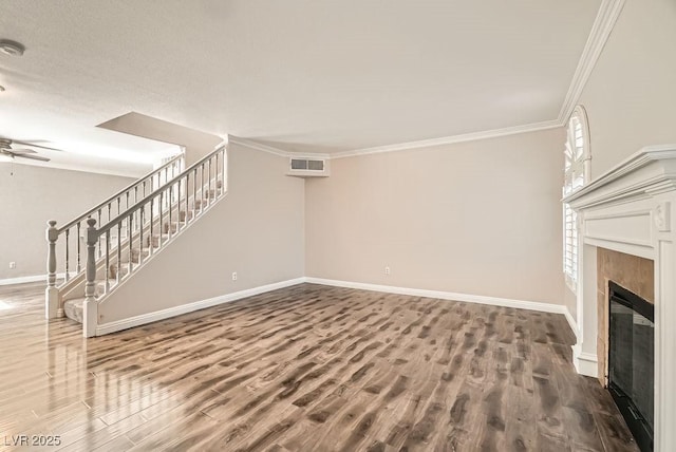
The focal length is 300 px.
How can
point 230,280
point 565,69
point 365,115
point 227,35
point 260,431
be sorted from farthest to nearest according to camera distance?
point 230,280 → point 365,115 → point 565,69 → point 227,35 → point 260,431

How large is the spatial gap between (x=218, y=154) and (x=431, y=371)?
4267mm

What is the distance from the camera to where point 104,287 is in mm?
3814

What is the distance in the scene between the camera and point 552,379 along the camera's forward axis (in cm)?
241

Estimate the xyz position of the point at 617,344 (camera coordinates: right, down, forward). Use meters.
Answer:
(1.92, 0.82, 2.06)

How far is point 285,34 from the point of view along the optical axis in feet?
7.29

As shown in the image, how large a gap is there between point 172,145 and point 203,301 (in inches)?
116

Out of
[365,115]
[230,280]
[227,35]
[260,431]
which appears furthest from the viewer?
[230,280]

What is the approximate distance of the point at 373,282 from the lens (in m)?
5.68

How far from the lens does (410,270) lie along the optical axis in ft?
17.3

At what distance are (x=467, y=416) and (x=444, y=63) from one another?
275cm

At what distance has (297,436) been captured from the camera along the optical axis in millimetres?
1717

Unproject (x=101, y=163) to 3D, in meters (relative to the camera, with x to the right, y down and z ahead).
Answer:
(-5.36, -1.43, 6.82)

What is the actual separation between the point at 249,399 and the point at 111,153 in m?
6.18

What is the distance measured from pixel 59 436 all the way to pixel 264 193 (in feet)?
13.7

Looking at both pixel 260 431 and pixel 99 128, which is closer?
pixel 260 431

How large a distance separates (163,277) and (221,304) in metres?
1.01

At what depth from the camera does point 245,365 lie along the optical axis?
2598mm

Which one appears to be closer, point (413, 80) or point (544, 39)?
point (544, 39)

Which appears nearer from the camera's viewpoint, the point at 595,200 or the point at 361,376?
the point at 595,200

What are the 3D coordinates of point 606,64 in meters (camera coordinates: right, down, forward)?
(1.95, -1.17, 2.18)

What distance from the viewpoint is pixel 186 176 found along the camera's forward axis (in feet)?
14.1

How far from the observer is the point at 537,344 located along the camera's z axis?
10.2 ft
